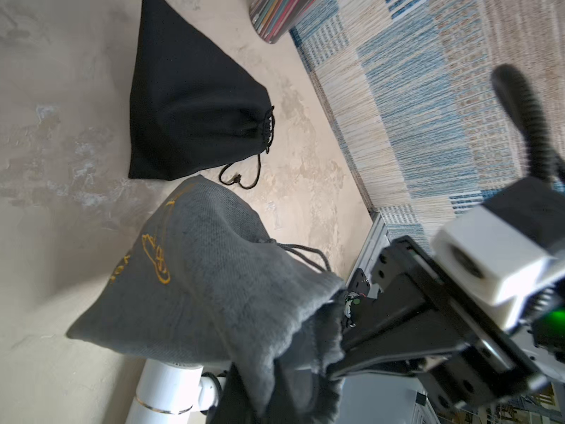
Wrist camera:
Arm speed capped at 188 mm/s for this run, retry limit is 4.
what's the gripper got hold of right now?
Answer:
It's holding a grey fabric pouch with yellow markings.
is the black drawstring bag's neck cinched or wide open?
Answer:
cinched
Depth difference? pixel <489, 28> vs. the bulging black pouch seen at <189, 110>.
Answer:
16.7 cm
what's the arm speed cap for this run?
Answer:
188 mm/s
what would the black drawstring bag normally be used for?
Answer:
storing or carrying small items
